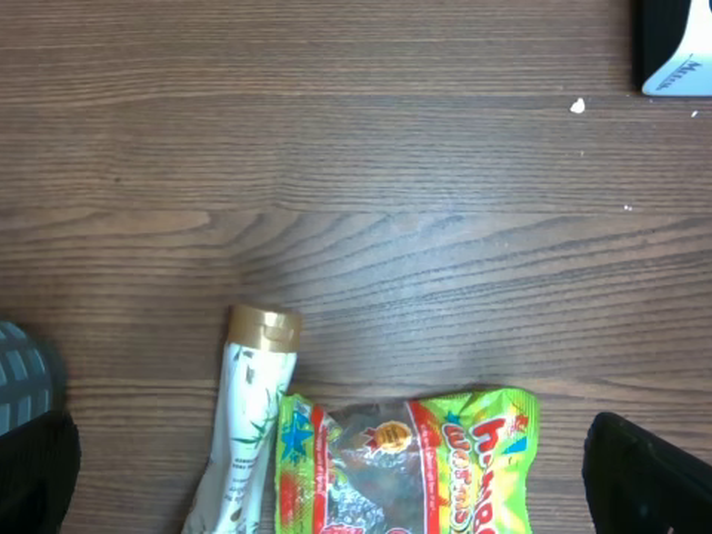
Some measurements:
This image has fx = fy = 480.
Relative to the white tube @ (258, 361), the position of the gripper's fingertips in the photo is lower.
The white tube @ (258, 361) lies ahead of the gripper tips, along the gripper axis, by 6.8in.
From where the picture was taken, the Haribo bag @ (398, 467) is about 12.1in away.
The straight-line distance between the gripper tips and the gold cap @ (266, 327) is 8.3in.
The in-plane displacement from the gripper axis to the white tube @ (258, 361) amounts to 1.6in left and 4.4in down.
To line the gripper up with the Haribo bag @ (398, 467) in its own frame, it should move 1.8in right and 7.0in down.
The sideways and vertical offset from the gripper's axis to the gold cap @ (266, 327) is 1.5in left and 3.7in down.
